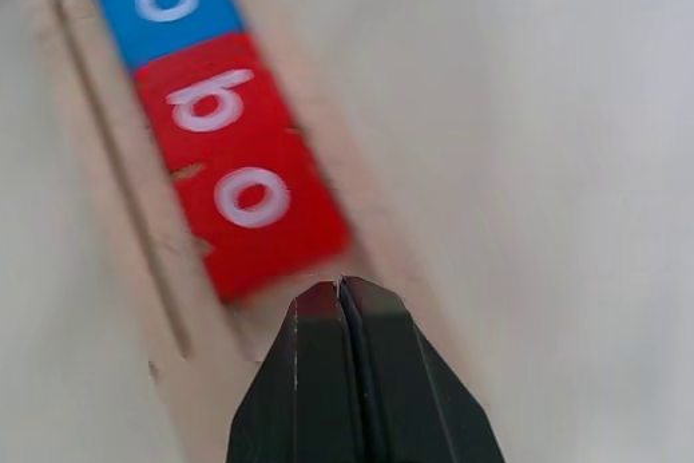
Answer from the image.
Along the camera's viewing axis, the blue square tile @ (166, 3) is 12.5 cm out.
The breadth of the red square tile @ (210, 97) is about 2.8 cm.
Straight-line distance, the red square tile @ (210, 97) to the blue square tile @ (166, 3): 3.0 cm.
